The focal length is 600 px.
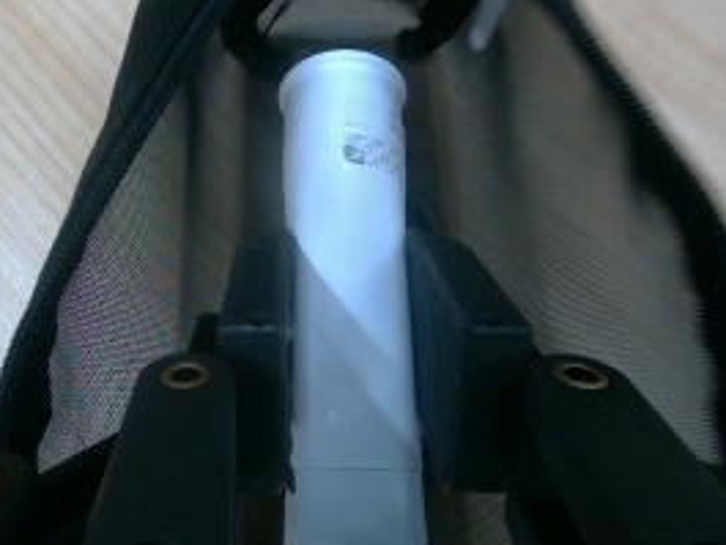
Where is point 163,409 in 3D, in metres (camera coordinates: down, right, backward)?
(0.015, -0.022, -0.065)

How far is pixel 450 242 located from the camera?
10.0cm

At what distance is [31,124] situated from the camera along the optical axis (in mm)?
156

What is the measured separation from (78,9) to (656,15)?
0.166 metres

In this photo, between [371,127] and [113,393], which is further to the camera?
[113,393]

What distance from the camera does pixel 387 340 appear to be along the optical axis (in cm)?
9.6

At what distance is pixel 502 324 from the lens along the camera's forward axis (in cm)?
7.7

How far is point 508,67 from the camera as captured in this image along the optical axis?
0.558 feet

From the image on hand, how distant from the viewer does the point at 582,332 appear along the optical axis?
15.6 centimetres

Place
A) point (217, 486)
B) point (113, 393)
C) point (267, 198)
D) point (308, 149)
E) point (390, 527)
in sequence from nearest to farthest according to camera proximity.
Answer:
point (217, 486) → point (390, 527) → point (308, 149) → point (113, 393) → point (267, 198)

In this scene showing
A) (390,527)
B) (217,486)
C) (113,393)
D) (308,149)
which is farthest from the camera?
(113,393)

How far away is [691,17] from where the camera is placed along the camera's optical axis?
0.178m

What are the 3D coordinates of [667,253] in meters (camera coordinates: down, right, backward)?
(-0.005, 0.077, -0.162)

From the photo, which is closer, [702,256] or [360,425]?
[360,425]

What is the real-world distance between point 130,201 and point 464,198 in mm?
87

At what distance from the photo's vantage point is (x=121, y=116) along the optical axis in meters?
0.078

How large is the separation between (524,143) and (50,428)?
0.465ft

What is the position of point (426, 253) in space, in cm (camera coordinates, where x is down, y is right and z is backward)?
(-0.3, 1.0, -9.6)

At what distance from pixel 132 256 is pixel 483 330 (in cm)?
10.1

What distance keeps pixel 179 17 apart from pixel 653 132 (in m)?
0.136

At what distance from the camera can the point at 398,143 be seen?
11.7 cm

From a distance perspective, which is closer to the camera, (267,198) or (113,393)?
(113,393)
